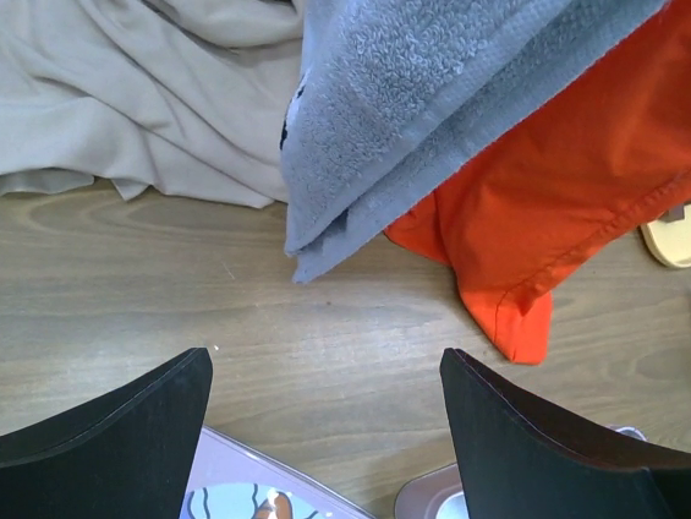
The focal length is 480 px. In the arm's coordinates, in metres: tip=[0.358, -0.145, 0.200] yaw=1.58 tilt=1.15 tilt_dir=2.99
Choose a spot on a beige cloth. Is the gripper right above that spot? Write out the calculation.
Beige cloth: at (121, 98)
Where the gripper would land: (242, 393)
Offset right in the picture ≈ -0.089 m
Offset up in the picture ≈ 0.180 m
Picture right, in the arm's axes = (cos(yaw), sin(yaw)) = (cos(1.58), sin(1.58)) = (-0.009, 1.000)
Picture up, in the arm's axes = (-sin(yaw), cos(yaw)) = (-1.000, -0.009)
Move = offset right × picture right + offset up × picture up = -0.089 × (-0.009, 1.000) + 0.180 × (-1.000, -0.009) = (-0.179, -0.091) m
Goal = tip + move = (0.358, -0.145) + (-0.179, -0.091) = (0.179, -0.236) m
Length of the move = √((-0.179)² + (-0.091)²) = 0.201 m
Lined up (within 0.02 m)? 0.201 ≥ 0.02, so no
